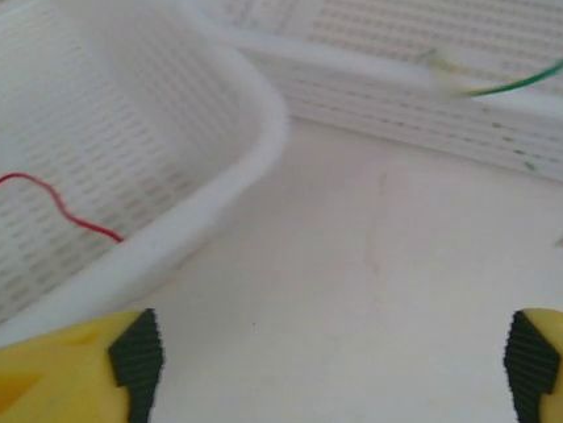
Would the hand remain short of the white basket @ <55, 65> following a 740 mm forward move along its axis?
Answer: no
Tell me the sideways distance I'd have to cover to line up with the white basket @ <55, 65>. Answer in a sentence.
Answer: For the fingers to line up with the white basket @ <55, 65>, the hand should shift 21.0 cm left.
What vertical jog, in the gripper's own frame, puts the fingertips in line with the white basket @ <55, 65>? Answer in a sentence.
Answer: The up/down move of the end effector in its own frame that lines it up with the white basket @ <55, 65> is 4.5 cm down.
